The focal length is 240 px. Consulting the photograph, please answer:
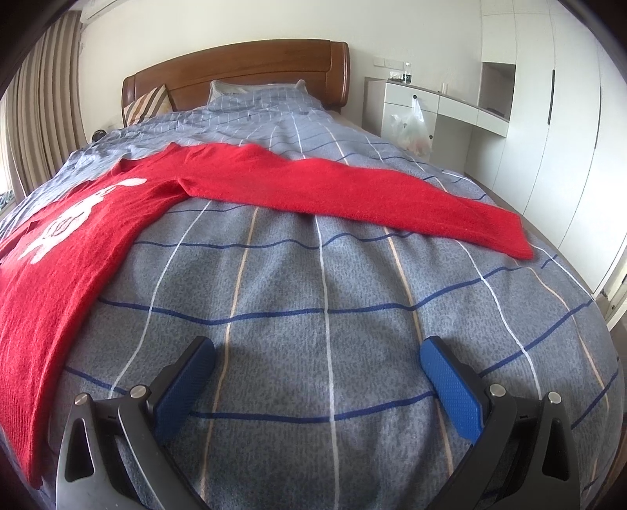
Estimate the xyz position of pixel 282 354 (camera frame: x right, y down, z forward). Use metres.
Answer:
(-0.014, 0.034, 0.094)

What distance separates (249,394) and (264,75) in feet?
6.03

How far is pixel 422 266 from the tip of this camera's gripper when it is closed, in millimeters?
73

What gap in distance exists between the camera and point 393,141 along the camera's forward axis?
136.4 centimetres

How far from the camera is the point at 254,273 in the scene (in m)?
0.13

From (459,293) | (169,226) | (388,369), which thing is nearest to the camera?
(388,369)

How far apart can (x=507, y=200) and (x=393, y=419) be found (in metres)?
2.20

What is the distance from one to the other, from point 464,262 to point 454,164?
95.45 inches

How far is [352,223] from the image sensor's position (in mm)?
168

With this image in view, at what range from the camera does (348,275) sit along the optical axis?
5.09 inches

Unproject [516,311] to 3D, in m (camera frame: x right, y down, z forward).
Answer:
(0.111, 0.023, 0.099)

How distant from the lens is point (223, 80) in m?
1.20

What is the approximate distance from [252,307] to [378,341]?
0.06m

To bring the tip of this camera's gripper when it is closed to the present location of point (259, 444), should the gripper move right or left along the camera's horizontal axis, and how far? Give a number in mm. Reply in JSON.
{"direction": "left", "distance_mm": 21}

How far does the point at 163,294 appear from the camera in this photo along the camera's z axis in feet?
0.36

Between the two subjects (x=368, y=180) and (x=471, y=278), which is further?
(x=368, y=180)

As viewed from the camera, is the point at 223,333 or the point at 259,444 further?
the point at 223,333

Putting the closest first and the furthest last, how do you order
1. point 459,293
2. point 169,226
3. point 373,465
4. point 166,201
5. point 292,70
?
point 373,465 → point 459,293 → point 169,226 → point 166,201 → point 292,70

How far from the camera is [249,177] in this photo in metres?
0.23

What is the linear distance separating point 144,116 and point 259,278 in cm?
194.7

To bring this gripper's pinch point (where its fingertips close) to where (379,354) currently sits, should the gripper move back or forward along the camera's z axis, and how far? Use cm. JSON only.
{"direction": "back", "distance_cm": 3.4}

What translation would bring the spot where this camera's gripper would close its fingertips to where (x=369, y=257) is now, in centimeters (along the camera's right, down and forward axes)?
(3.0, -4.4, 1.0)

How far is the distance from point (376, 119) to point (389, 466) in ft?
5.78

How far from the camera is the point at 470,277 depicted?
0.401 feet

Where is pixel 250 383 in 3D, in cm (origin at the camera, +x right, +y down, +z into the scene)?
(-2.5, 4.4, 8.3)

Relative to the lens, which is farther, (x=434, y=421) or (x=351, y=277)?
(x=351, y=277)

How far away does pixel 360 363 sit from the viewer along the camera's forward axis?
92 mm
